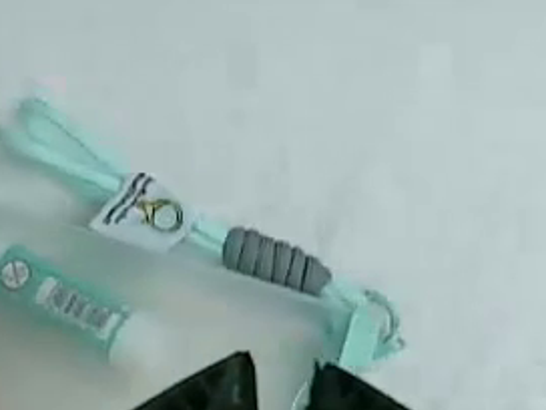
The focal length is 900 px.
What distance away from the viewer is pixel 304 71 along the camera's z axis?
1.170 feet

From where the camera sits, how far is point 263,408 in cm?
30.1

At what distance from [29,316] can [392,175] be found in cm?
14.0

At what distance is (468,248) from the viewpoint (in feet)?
1.079

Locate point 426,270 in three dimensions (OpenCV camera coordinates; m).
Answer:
(0.056, 0.024, 0.325)

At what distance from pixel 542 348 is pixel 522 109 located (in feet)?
0.317

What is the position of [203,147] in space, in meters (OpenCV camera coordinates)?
(-0.026, -0.021, 0.341)

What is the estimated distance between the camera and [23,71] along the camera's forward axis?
351 mm

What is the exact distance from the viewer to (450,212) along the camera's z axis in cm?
33.4

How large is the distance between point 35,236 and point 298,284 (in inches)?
3.71

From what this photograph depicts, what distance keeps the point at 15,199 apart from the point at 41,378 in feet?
0.220

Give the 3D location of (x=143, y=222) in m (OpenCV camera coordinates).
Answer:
(-0.046, 0.006, 0.327)

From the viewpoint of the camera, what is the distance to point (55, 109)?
34.5cm

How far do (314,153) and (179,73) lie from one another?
61 millimetres

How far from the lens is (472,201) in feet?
1.104

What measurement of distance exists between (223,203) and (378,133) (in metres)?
0.066

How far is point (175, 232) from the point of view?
32.6 cm

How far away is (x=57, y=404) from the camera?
29.9 cm
